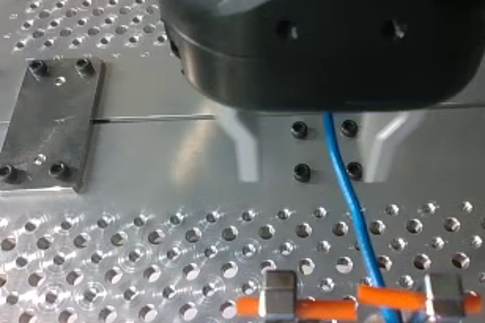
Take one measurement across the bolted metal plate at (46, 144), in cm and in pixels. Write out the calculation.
Real size ≈ 5.1 cm
Edge pixels: (13, 117), (89, 134)
Size in the image = √((89 − 13)² + (134 − 117)²) = 78 px
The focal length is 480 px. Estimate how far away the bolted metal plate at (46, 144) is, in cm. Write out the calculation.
Depth = focal length × real size / size in the image = 480 × 5.1 / 78 = 31.4 cm
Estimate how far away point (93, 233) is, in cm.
26.3
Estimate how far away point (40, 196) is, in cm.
27.6
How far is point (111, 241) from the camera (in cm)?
26.0
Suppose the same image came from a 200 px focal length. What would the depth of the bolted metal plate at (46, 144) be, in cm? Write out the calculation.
Depth = focal length × real size / size in the image = 200 × 5.1 / 78 = 13.1 cm
